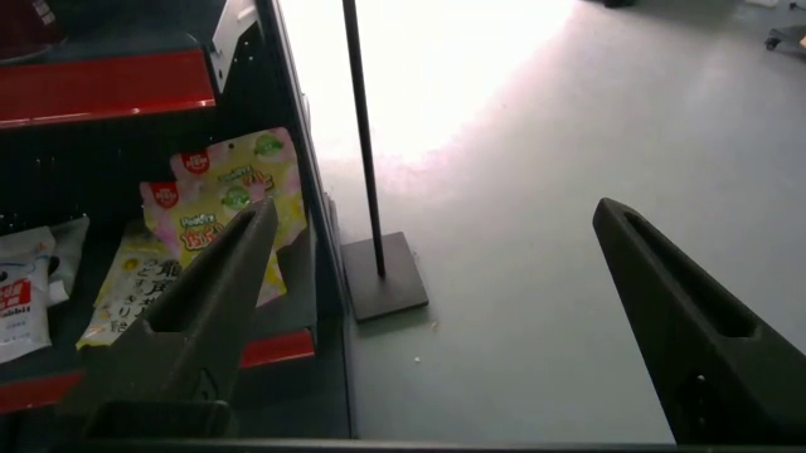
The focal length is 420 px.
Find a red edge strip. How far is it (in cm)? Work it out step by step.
Location: (116, 87)
Endpoints: (102, 59), (107, 117)
Span in pixels = √((107 - 102)² + (117 - 59)²) = 58 px
True span ≈ 4.0 cm
Depth = focal length · true span / span in pixels = 420 · 4.0 / 58 = 29.0 cm
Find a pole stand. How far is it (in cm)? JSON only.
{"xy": [387, 295], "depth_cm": 123.3}
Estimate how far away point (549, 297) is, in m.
1.285
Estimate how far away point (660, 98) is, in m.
2.033
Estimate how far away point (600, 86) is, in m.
2.088
